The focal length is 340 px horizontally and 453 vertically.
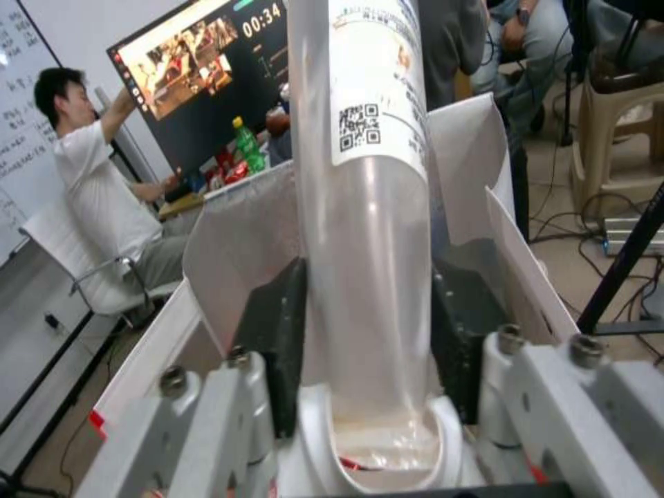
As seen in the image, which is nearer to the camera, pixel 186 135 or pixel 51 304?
pixel 186 135

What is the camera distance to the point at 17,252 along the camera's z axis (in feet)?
5.644

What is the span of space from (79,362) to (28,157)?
953mm

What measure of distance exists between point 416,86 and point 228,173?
3.698 ft

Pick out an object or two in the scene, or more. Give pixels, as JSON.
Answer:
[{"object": "cup", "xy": [366, 207]}]

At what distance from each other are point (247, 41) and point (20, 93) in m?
1.489

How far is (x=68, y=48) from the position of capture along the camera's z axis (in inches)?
75.73

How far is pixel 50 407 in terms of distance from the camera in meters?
1.939

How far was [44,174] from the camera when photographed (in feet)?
5.933

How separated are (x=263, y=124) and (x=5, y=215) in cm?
149.4

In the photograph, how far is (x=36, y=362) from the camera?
187.8cm

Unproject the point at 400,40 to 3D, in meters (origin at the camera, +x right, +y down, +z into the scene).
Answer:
(0.024, -0.056, 0.115)

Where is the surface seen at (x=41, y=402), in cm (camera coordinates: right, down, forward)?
(-166.9, 64.1, 190.5)

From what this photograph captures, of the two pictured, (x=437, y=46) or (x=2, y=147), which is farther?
(x=2, y=147)

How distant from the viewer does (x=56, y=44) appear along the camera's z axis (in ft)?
6.170

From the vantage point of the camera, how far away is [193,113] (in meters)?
1.082

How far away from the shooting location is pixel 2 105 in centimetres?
166.7

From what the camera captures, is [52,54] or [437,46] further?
[52,54]
